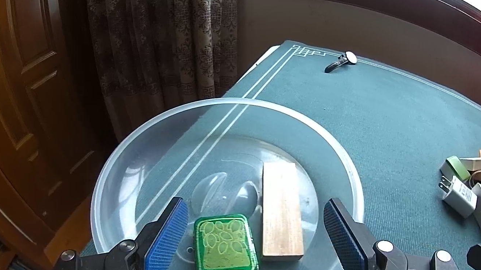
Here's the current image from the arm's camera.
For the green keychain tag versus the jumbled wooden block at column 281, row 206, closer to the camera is the green keychain tag.
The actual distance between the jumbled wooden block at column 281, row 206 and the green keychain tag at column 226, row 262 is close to 6.4 centimeters.
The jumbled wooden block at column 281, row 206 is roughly 3.0 centimeters across.
